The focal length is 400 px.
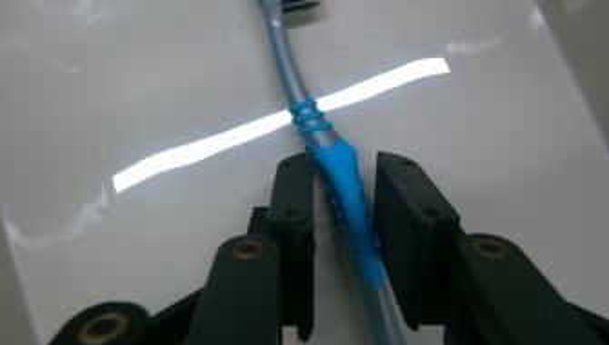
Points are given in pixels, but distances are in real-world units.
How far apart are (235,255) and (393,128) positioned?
68mm

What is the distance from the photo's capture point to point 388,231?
0.085m

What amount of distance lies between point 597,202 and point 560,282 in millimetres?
26

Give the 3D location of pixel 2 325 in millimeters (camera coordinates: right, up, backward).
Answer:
(-80, -41, -107)

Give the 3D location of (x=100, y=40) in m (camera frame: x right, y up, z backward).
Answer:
(-0.063, 0.041, -0.121)

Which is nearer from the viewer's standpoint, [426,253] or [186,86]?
[426,253]

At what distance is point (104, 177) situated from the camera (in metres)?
0.117

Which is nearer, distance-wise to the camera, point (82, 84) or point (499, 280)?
point (499, 280)

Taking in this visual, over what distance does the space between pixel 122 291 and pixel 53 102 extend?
2.38 inches

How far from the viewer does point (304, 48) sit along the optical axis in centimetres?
11.8

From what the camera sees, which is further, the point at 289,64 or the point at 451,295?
the point at 289,64

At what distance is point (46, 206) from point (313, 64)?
8.9 cm

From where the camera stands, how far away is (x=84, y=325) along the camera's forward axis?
0.055 metres

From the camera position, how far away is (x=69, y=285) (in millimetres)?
115

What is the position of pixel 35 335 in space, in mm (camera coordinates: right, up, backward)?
(-76, -46, -114)

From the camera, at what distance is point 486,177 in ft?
0.373

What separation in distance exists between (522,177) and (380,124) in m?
0.044

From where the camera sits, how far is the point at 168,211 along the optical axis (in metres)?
0.116

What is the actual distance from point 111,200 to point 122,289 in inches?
1.01

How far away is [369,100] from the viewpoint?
0.382 feet

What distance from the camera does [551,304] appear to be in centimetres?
5.3
